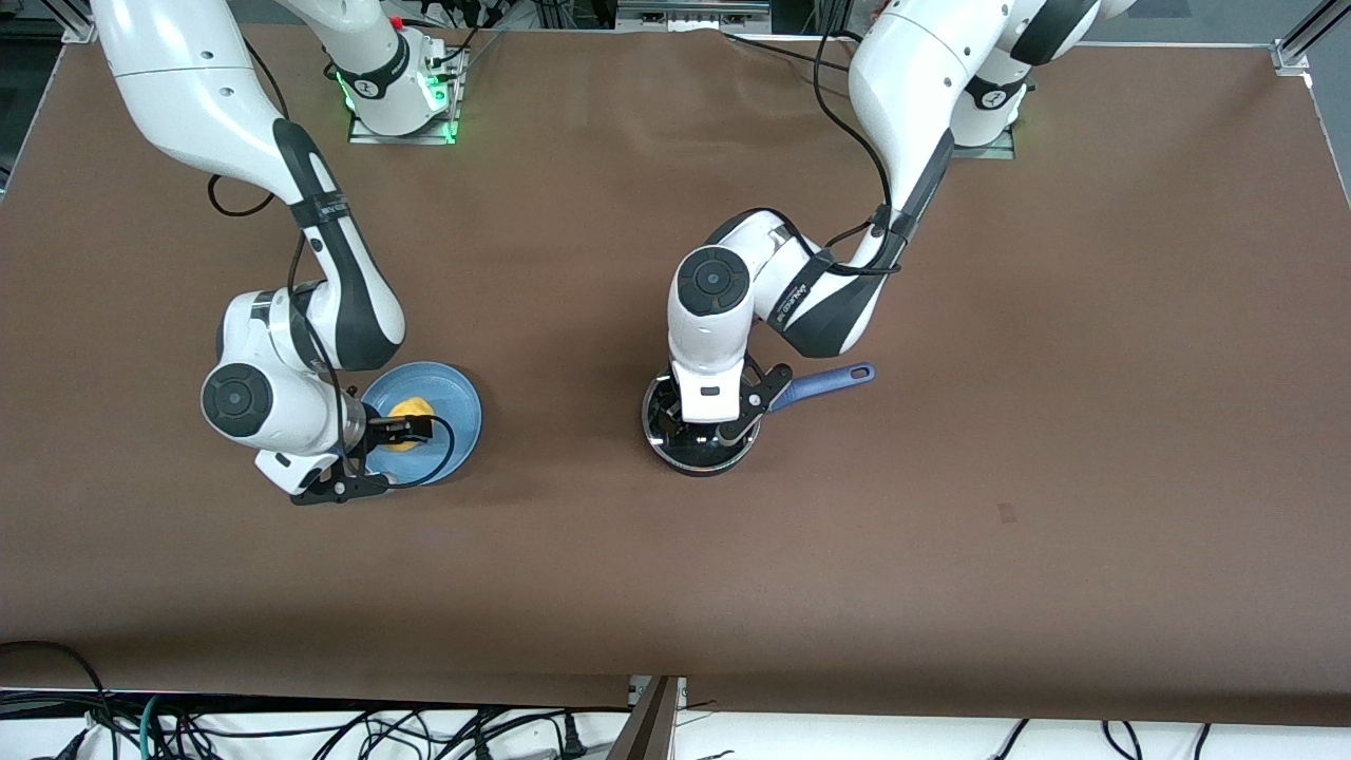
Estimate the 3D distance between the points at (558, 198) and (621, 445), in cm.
46.4
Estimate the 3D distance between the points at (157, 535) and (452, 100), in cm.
87.4
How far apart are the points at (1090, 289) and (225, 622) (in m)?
1.450
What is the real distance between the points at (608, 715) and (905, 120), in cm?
83.0
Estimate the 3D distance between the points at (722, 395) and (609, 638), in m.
0.442
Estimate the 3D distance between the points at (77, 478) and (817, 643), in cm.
115.0
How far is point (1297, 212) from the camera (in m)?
1.217
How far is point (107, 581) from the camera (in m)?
1.013
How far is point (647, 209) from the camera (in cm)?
120.9
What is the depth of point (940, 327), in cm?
113.9
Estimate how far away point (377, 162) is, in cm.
124.3
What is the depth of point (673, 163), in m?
1.225
